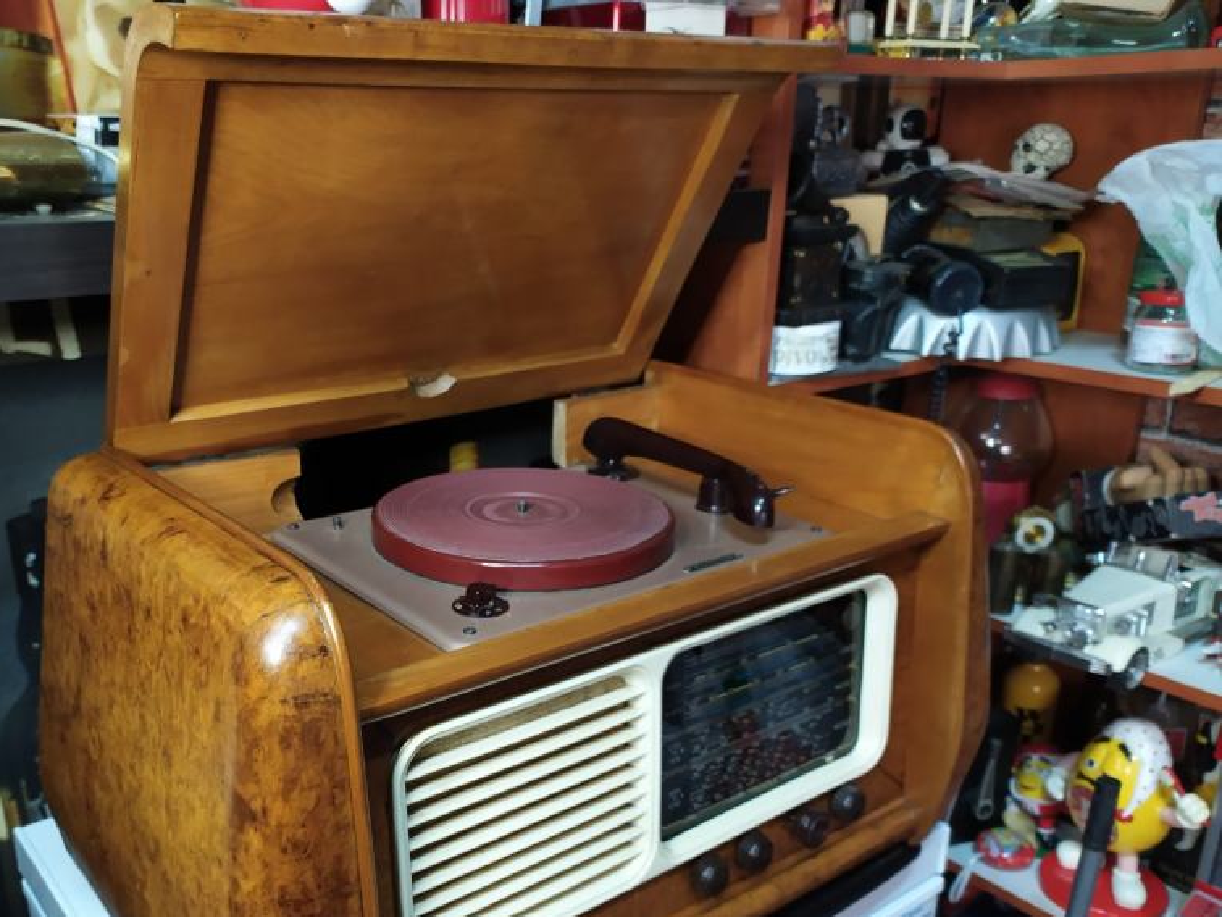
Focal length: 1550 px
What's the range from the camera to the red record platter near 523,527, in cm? The distance from the camera to the red record platter near 523,527 is 115.4 centimeters.
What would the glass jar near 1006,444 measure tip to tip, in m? Tip to tip, the glass jar near 1006,444 measures about 0.205 meters.
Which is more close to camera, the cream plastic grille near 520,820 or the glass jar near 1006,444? Of the glass jar near 1006,444 and the cream plastic grille near 520,820, the one nearer the lens is the cream plastic grille.
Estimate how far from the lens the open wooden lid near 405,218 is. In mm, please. The open wooden lid near 405,218 has a depth from the camera of 1160 millimeters.
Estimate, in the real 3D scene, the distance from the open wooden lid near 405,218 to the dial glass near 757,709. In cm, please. The direct distance between the open wooden lid near 405,218 and the dial glass near 757,709 works out to 45.4 centimeters.
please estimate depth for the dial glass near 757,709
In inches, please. The estimated depth of the dial glass near 757,709 from the camera is 46.3 inches.
